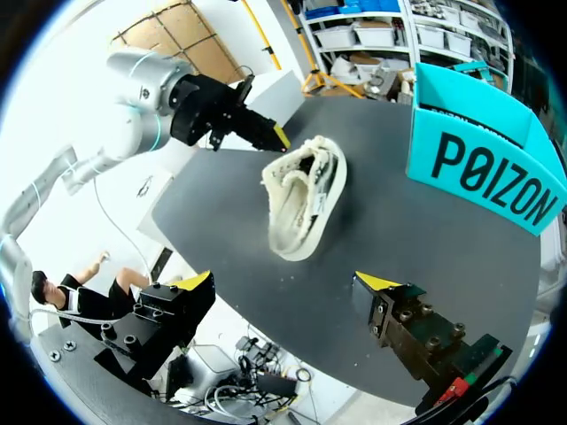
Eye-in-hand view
How wide does the hand have to open to take the sneaker @ <304, 181>?
1: 0.22 m
2: 0.40 m
3: 0.12 m
3
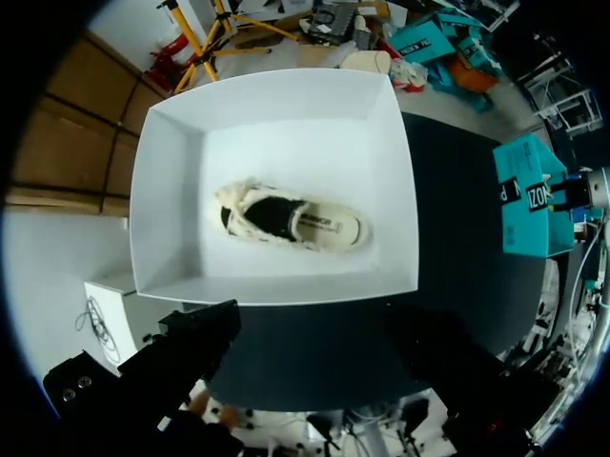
How wide does the hand have to open to take the shoe?
1: 0.07 m
2: 0.13 m
1
